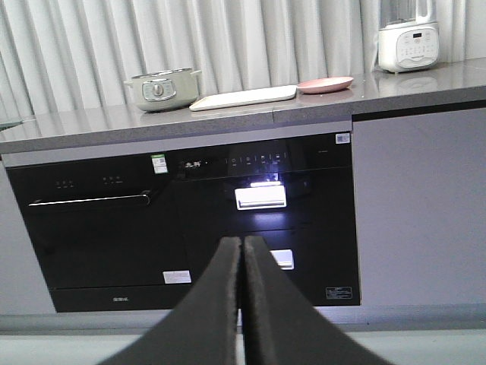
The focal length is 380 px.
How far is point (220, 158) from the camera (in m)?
1.20
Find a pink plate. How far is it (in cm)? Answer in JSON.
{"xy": [329, 84], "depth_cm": 135.0}
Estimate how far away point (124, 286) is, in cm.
143.8
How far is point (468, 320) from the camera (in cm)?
130.0
